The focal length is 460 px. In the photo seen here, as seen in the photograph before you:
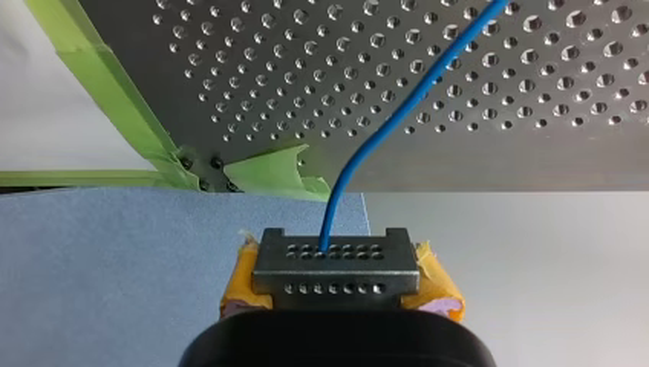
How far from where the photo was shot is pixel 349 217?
0.47 m

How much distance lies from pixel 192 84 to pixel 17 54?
0.429ft

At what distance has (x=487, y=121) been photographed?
0.967ft

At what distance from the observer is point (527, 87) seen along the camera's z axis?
0.891ft

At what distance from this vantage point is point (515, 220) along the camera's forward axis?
1.498ft

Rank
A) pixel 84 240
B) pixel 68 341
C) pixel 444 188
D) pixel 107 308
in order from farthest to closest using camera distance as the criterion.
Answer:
pixel 68 341 → pixel 107 308 → pixel 84 240 → pixel 444 188

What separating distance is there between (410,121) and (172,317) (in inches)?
16.83

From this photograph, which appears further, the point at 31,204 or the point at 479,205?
the point at 31,204

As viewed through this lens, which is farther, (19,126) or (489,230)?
(489,230)

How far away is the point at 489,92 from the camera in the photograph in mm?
278

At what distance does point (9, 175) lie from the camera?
485 millimetres

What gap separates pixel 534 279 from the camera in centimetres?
52.2

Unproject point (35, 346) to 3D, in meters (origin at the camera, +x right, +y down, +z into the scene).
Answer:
(-0.398, 0.206, 0.633)

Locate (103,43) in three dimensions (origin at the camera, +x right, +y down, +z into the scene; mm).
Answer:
(-147, -101, 305)

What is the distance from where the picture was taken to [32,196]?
0.49m

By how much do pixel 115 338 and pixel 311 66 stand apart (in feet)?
1.68

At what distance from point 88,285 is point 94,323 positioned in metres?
0.07
